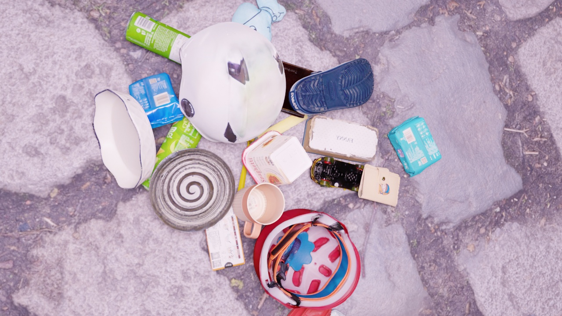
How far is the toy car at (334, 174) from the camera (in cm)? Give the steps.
Opposite edges: (310, 168), (360, 179)
True span across the view ≈ 12.3 cm
Span in pixels = √((360 − 310)² + (179 − 168)²) = 51 px
Focal length ≈ 400 px
Depth = focal length × true span ÷ span in pixels = 400 × 12.3 ÷ 51 = 96.5 cm
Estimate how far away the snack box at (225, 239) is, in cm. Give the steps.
Opposite edges: (231, 207), (241, 264)
True span across the view ≈ 13.0 cm
Span in pixels = √((241 − 231)² + (264 − 207)²) = 58 px
Depth = focal length × true span ÷ span in pixels = 400 × 13.0 ÷ 58 = 89.7 cm
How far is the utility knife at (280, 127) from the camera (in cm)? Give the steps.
Opposite edges: (258, 136), (308, 115)
True span across the view ≈ 12.8 cm
Span in pixels = √((308 − 258)² + (136 − 115)²) = 54 px
Depth = focal length × true span ÷ span in pixels = 400 × 12.8 ÷ 54 = 94.8 cm
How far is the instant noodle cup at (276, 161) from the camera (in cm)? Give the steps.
Opposite edges: (252, 177), (300, 142)
True span across the view ≈ 12.9 cm
Span in pixels = √((300 − 252)² + (177 − 142)²) = 59 px
Depth = focal length × true span ÷ span in pixels = 400 × 12.9 ÷ 59 = 87.5 cm
